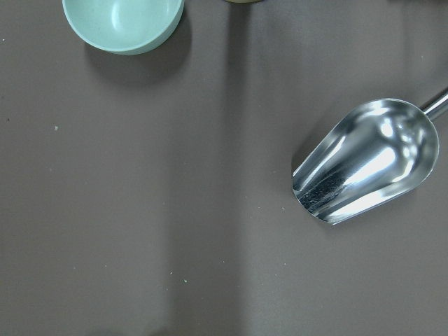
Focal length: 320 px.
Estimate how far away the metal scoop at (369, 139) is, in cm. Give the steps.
Physical size: about 9.7 cm
Opposite edges: (354, 109), (397, 196)
Size in the image = sqrt((397 - 354)^2 + (196 - 109)^2) = 97 px
Depth = focal length * physical size / size in the image = 320 * 9.7 / 97 = 32.0 cm
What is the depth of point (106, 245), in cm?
39.3
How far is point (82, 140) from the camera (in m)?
0.399
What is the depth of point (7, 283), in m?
0.409
